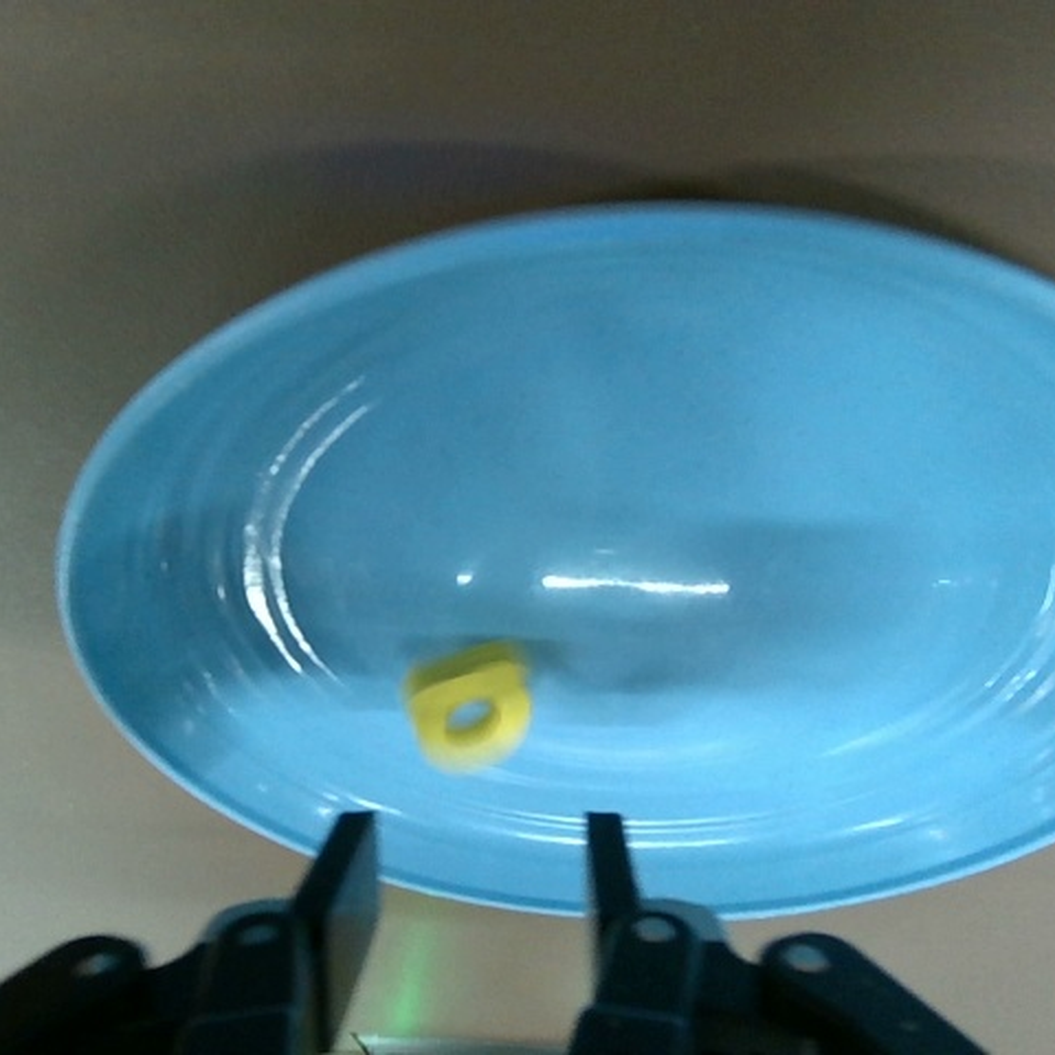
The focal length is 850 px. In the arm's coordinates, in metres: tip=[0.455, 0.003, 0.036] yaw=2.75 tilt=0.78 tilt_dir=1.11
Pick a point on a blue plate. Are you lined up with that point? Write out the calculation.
Blue plate: pixel (836, 517)
Spot straight below the gripper: (491, 722)
Offset right in the picture ~ 0.060 m
Offset up in the picture ~ 0.058 m
Picture right, in the arm's axes = (cos(yaw), sin(yaw)) = (cos(2.75), sin(2.75)) = (-0.924, 0.382)
Picture up, in the arm's axes = (-sin(yaw), cos(yaw)) = (-0.382, -0.924)
Move = offset right * picture right + offset up * picture up = 0.060 * (-0.924, 0.382) + 0.058 * (-0.382, -0.924) = (-0.078, -0.031) m
Goal = tip + move = (0.455, 0.003) + (-0.078, -0.031) = (0.377, -0.028) m
Length of the move = sqrt((-0.078)**2 + (-0.031)**2) = 0.084 m
Lined up (within 0.02 m)? 0.084 >= 0.02, so no
